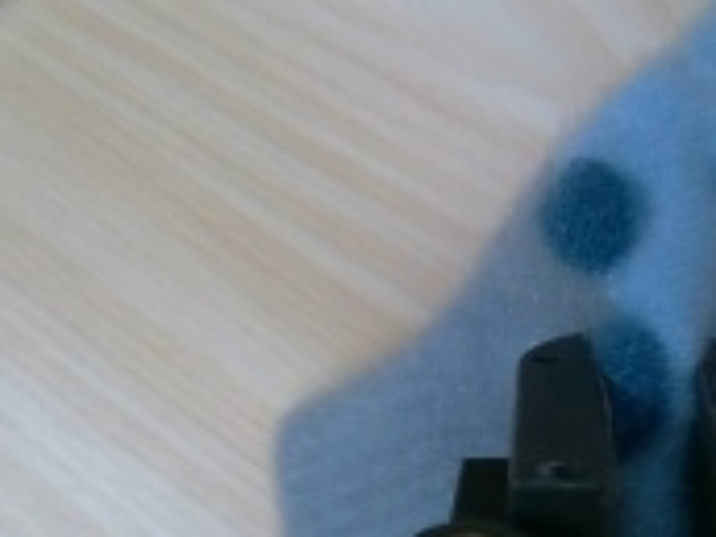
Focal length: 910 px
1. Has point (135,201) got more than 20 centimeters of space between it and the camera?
no
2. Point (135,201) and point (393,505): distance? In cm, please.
That's roughly 7.5 centimeters.
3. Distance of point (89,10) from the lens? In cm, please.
It's roughly 17.0 centimeters from the lens.
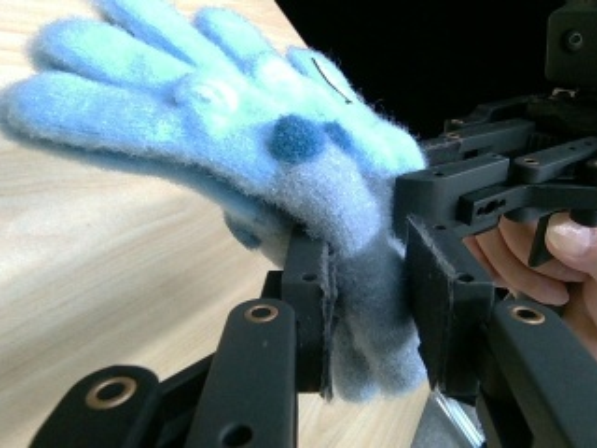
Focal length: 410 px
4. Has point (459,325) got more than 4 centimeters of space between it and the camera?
yes
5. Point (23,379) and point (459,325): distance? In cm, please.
That's roughly 17.4 centimeters.
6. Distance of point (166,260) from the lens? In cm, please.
It's roughly 23.6 centimeters from the lens.
